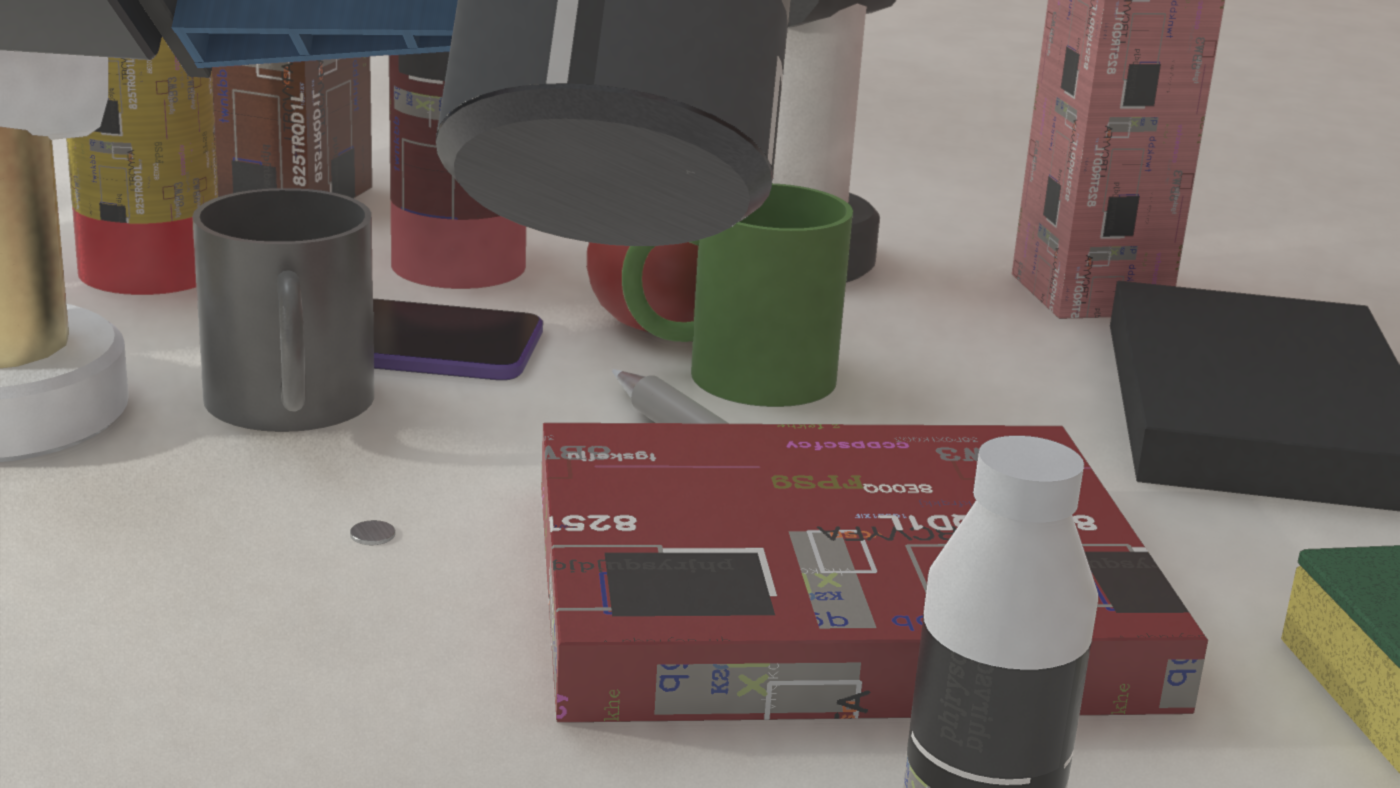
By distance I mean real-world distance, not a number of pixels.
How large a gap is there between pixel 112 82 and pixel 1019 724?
1.998ft

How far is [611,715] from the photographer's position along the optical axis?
63.6 cm

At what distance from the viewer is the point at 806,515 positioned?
0.718m

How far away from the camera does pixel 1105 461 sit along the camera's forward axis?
855 mm

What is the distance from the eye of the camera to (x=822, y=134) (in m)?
1.028

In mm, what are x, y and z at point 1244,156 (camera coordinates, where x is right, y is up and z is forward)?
(400, 174, 1352)

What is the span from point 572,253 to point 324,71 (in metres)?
0.181

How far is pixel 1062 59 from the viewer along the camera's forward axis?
3.291 ft

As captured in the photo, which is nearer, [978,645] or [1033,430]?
[978,645]

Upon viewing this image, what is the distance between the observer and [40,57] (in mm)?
747

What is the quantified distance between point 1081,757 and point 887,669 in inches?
2.86

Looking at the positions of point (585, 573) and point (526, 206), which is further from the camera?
point (585, 573)

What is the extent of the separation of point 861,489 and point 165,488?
29.3 centimetres

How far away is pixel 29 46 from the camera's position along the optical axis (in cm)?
42.1

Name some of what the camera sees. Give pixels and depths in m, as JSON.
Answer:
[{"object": "mug", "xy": [763, 301], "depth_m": 0.869}]

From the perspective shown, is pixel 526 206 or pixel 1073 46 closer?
pixel 526 206

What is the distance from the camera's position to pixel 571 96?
33.0 cm

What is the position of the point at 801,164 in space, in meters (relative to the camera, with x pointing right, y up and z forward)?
(0.057, 0.129, 1.035)
